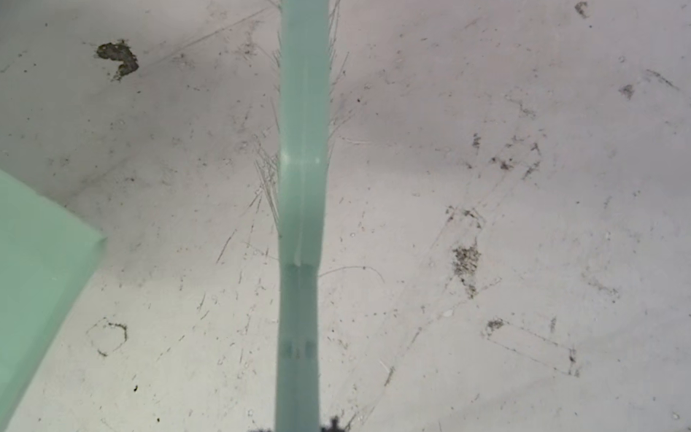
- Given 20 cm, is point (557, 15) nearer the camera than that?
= No
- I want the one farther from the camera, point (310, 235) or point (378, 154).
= point (378, 154)
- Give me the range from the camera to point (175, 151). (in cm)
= 30.3
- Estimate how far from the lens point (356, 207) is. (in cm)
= 30.1
